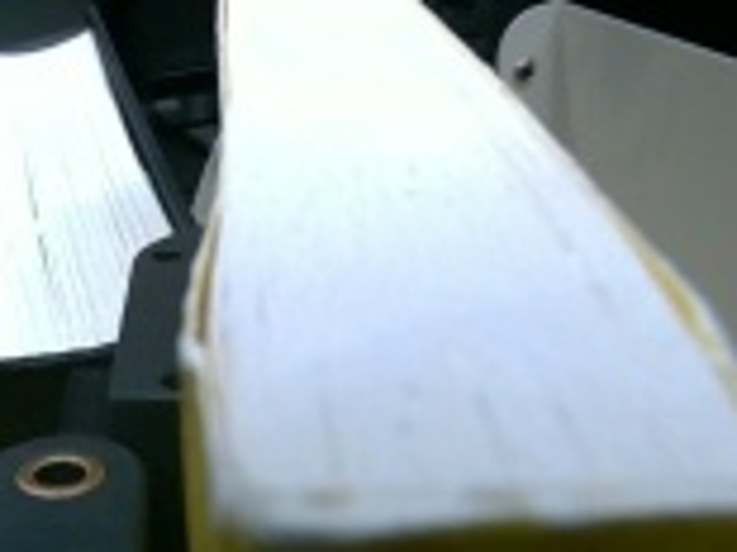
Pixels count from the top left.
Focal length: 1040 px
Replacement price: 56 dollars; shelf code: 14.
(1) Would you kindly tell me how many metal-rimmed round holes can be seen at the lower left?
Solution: There is one metal-rimmed round hole there.
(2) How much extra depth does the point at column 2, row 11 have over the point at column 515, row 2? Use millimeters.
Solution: 371
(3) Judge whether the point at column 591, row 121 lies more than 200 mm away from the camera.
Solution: yes
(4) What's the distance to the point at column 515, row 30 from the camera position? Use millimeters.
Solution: 361
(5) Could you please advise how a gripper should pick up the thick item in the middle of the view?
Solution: Grip it firmly across both covers so that the pages stay closed and don't fan out.
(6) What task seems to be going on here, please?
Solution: It looks like books are being handled, perhaps picked from or placed among others, though the exact step isn't clear.
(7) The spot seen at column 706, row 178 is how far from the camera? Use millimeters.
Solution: 334
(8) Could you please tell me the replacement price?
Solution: 56 dollars
